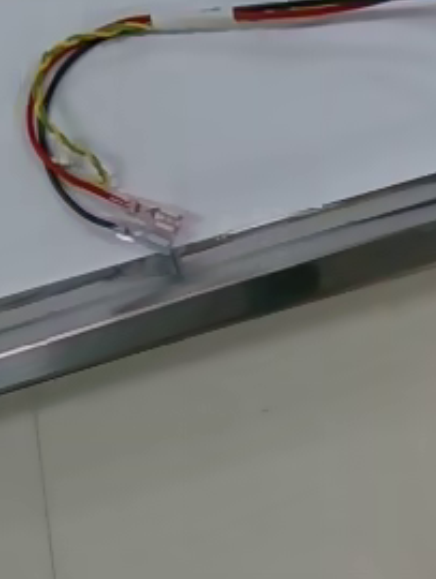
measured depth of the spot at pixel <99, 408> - 26 centimetres
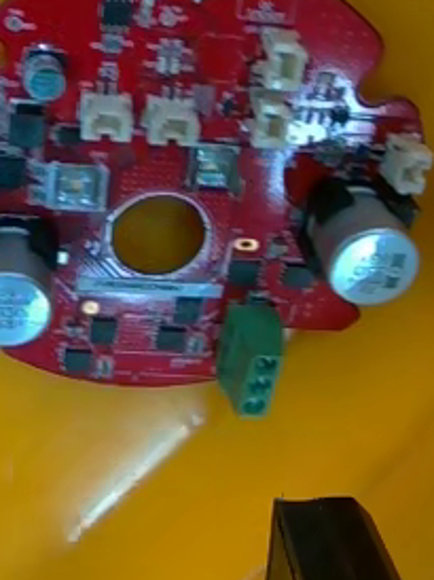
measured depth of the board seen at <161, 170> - 15 centimetres
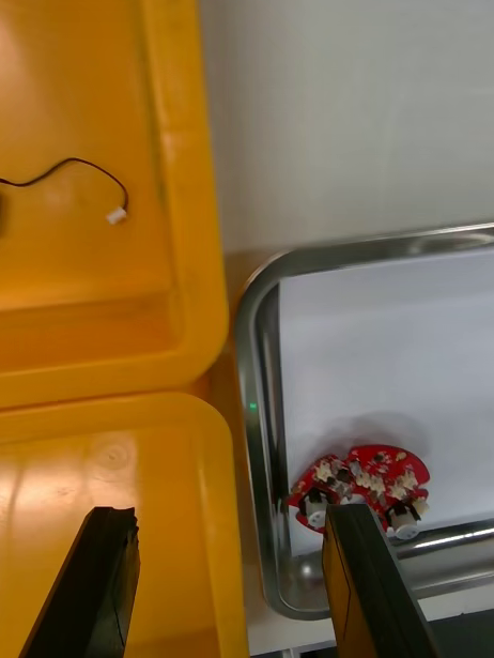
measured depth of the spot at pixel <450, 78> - 20 centimetres
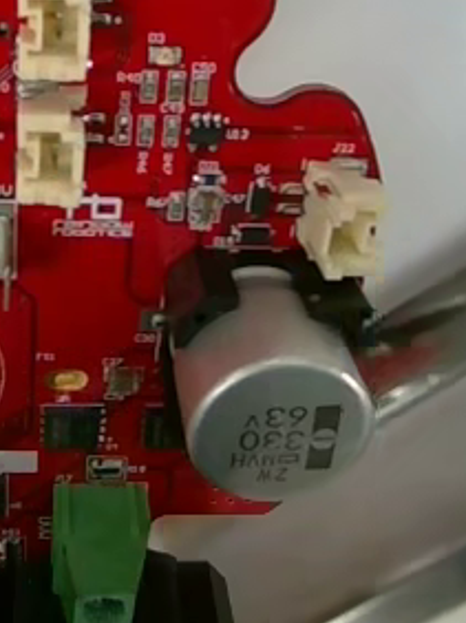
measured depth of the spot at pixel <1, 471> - 11 centimetres
